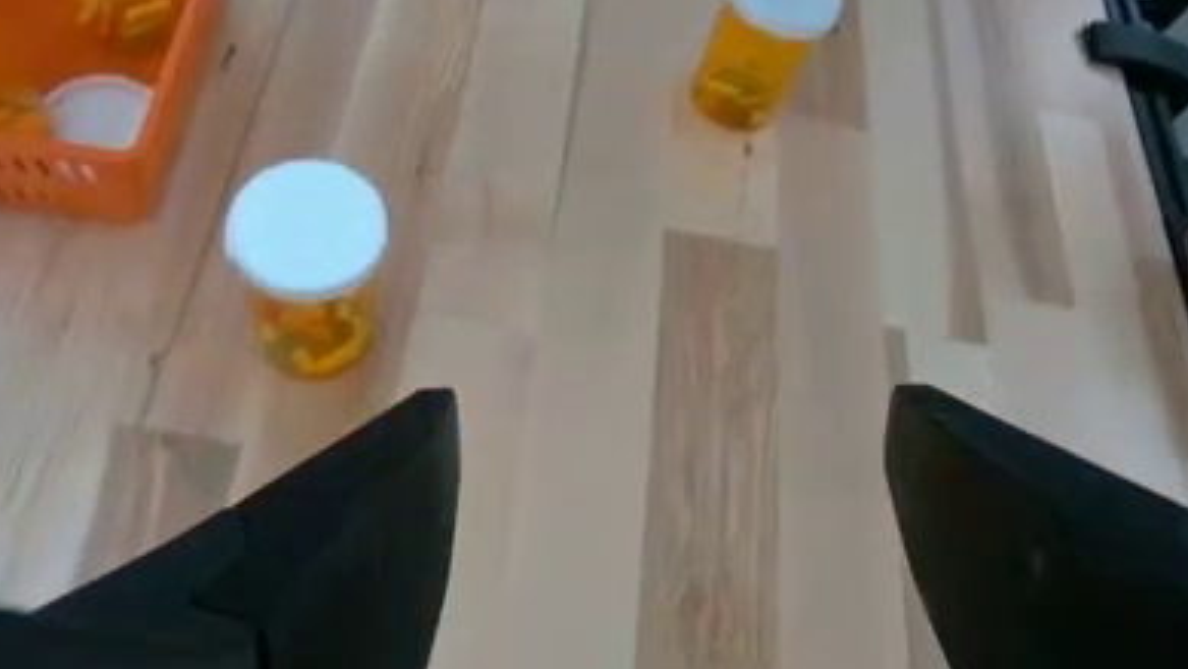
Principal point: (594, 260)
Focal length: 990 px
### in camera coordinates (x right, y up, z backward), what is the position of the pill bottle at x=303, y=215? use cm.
(-8.3, 1.2, -28.4)

